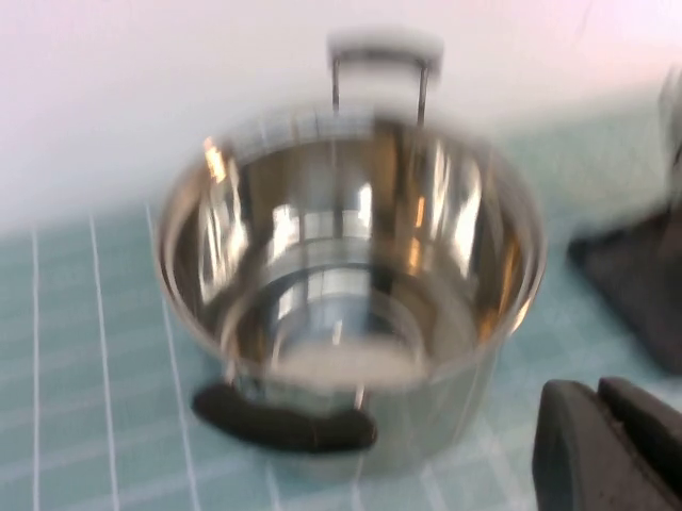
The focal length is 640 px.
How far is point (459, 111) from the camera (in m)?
0.66
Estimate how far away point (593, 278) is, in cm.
54.4
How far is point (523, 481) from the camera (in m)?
0.42
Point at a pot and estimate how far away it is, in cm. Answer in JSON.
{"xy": [352, 252], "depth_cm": 55.2}
